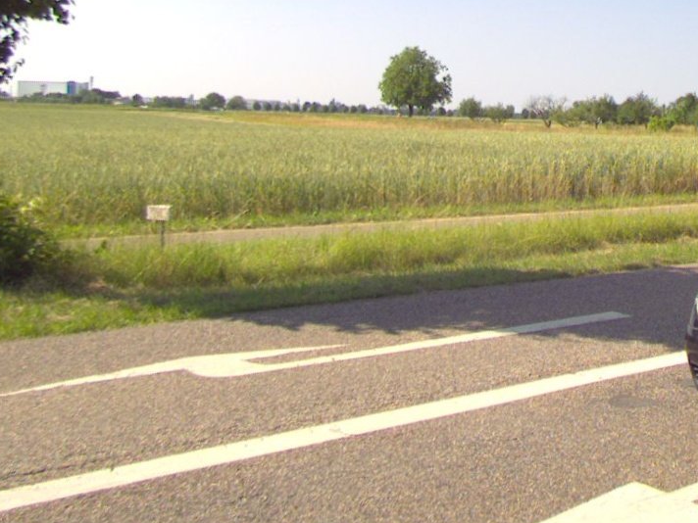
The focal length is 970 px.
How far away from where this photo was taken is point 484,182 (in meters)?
19.8

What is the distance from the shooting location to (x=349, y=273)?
1132 centimetres

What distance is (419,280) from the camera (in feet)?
32.5

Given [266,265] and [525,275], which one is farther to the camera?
[266,265]

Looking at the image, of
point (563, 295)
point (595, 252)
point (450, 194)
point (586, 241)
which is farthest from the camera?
point (450, 194)

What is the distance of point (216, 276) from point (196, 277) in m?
0.20

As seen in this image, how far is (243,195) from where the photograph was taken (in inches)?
679

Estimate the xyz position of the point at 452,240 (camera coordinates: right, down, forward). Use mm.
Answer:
(1375, -258, 12780)

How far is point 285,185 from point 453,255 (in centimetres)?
558

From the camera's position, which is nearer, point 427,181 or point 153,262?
point 153,262

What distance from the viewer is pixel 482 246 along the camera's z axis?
12780mm

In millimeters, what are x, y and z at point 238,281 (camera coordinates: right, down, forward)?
(-1090, 181, 10396)

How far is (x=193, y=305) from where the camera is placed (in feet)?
28.2

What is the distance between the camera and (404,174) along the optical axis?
61.6 ft

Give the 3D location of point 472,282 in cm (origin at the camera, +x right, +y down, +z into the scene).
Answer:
(124, 21, 979)

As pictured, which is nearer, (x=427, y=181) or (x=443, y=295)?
(x=443, y=295)

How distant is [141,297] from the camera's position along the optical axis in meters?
8.91

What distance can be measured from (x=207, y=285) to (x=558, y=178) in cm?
1233

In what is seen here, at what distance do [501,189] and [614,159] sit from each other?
14.4 feet

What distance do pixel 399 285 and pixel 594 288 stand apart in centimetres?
189

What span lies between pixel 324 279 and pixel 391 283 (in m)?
0.69

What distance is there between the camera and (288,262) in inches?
444

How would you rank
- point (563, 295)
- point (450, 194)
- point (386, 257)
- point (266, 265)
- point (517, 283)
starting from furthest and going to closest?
1. point (450, 194)
2. point (386, 257)
3. point (266, 265)
4. point (517, 283)
5. point (563, 295)
